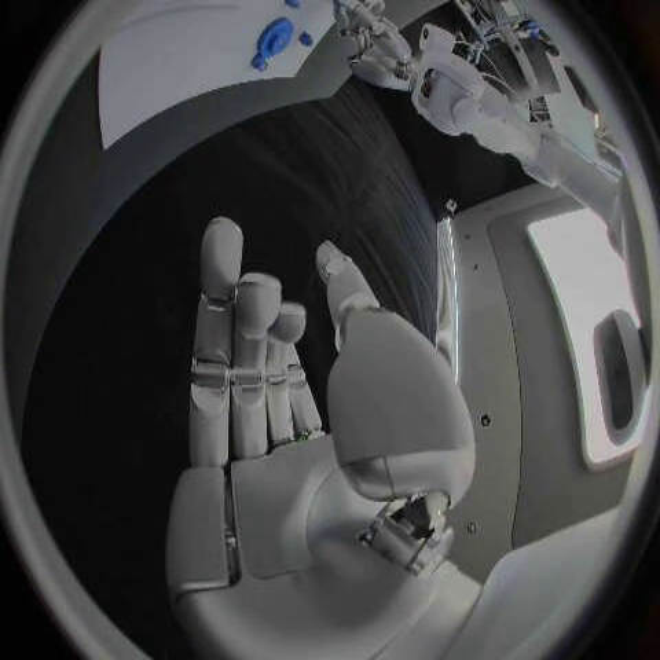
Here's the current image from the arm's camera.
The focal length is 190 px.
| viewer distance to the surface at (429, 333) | 127.3 centimeters |
